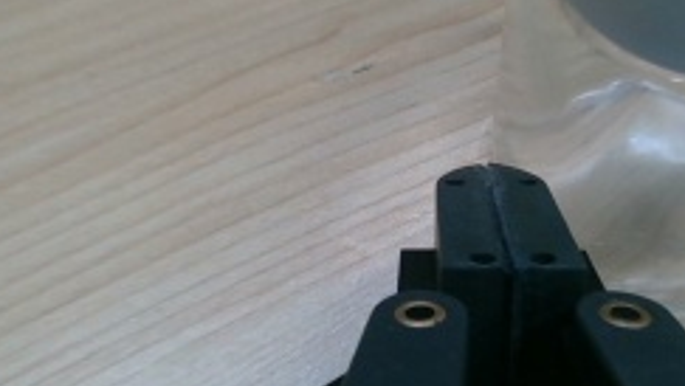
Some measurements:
Pixel 528,362 or pixel 669,356, farther from camera? pixel 528,362
distance pixel 596,297 and pixel 376,347 30 mm
Give me the range from the camera to pixel 365,356. 67 mm
How far is pixel 494,319 from me, looking through this camera? 84 mm
